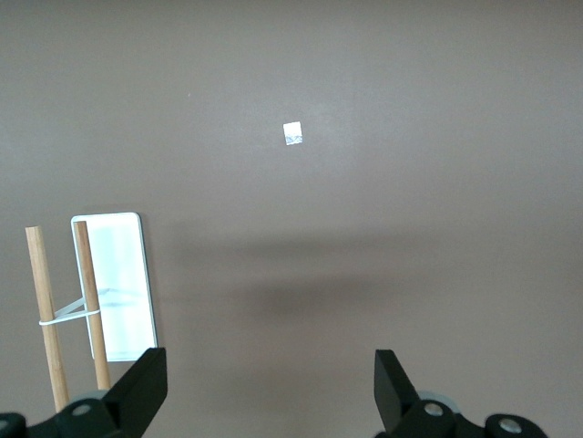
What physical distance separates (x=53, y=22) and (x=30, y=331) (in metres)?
0.48

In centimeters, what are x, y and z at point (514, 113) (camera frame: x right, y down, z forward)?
(31.5, -15.7, 50.2)

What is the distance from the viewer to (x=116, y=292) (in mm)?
562

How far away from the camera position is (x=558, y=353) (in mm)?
551

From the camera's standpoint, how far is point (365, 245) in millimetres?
538

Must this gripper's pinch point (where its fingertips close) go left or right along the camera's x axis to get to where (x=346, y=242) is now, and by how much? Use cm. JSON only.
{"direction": "right", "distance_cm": 9.0}

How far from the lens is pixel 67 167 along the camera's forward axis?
1.767ft

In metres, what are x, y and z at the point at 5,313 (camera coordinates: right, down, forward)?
(-0.476, 0.149, 0.578)

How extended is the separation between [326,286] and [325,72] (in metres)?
0.32

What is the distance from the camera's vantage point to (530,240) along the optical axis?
527mm

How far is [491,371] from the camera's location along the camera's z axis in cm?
55.9

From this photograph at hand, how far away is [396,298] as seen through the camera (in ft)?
1.80

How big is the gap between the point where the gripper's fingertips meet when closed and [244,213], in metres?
0.39

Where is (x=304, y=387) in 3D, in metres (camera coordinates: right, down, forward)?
(0.017, 0.269, 0.576)

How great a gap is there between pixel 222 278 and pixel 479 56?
497mm

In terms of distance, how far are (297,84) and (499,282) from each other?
42.6cm

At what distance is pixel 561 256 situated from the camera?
1.733 ft

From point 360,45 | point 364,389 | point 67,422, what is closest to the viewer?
point 67,422

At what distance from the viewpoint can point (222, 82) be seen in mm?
511

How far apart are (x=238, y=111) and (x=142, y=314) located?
0.35 meters

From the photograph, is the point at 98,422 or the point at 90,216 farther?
the point at 90,216

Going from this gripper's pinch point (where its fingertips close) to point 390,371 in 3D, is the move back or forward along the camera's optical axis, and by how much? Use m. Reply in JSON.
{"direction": "back", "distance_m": 0.037}

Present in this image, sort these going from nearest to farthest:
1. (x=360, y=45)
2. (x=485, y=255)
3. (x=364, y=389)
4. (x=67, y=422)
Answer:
(x=67, y=422) → (x=360, y=45) → (x=485, y=255) → (x=364, y=389)

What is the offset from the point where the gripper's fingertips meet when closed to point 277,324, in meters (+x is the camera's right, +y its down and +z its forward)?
(-0.017, 0.099, 0.398)

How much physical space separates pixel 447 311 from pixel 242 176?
379 millimetres

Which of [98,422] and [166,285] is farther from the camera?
[166,285]

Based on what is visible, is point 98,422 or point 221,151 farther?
point 221,151
